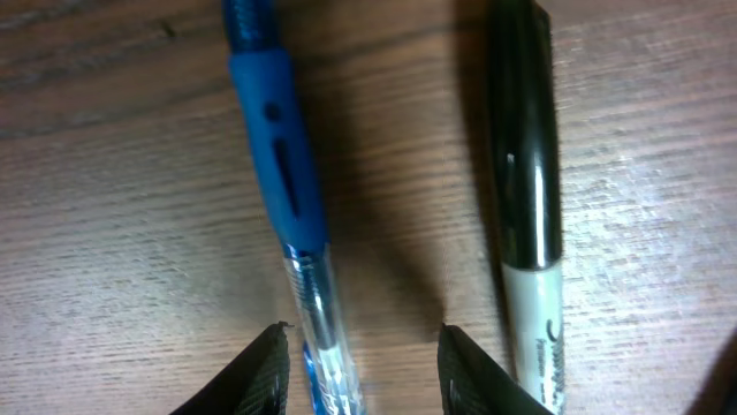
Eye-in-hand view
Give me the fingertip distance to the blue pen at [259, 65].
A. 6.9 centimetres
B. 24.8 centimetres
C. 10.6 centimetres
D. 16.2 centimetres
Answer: A
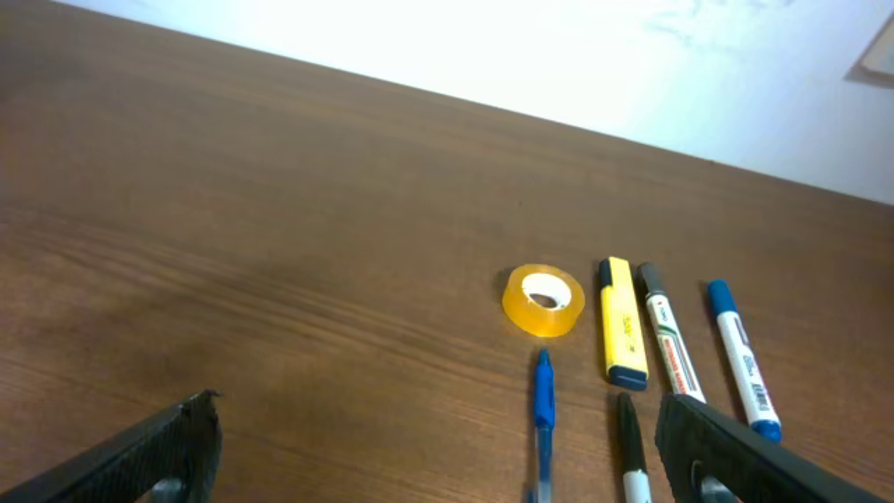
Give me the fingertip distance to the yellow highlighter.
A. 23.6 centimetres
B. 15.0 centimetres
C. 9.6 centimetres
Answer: A
